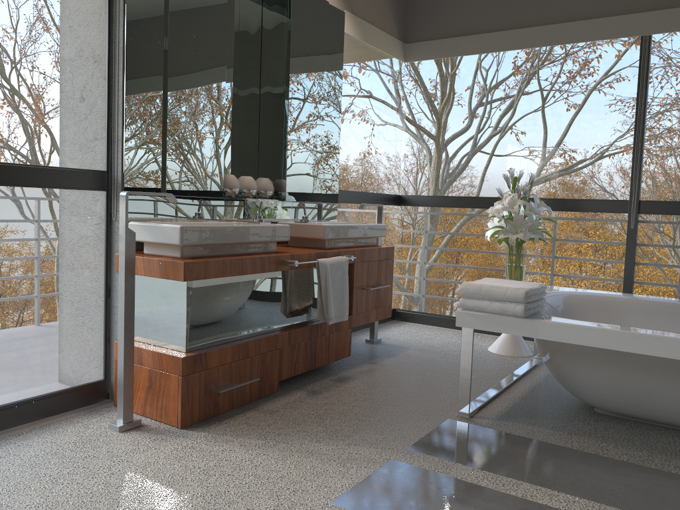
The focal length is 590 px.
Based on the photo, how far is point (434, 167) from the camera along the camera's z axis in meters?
18.4

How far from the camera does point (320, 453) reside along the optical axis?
229 centimetres

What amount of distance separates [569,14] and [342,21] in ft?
5.34

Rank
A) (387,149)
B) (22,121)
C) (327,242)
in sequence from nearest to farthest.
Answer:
(327,242), (387,149), (22,121)

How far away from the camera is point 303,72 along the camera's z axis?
3.73m

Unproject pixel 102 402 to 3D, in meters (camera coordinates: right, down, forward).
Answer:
(-1.12, 0.72, 2.77)

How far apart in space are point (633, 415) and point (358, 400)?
128 centimetres

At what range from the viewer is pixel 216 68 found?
3.10 m

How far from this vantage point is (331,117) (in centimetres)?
405

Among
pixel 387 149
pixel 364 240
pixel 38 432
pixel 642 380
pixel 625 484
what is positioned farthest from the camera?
pixel 387 149

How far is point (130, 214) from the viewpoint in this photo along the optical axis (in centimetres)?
274

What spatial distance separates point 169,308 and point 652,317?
103 inches

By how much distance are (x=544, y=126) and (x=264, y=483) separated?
593 inches

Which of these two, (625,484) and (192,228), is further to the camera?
(192,228)

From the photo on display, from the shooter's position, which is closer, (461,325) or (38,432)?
(38,432)

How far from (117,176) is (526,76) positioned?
660 inches

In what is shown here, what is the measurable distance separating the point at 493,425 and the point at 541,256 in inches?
222

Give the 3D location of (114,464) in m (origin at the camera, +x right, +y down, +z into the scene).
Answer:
(-0.81, 0.78, 2.12)

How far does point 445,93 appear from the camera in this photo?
1706cm

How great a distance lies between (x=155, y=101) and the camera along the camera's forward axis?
9.23 ft

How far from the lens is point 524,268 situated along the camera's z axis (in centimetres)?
401

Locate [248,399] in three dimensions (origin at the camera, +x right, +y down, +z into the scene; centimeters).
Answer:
(-44, 72, 282)
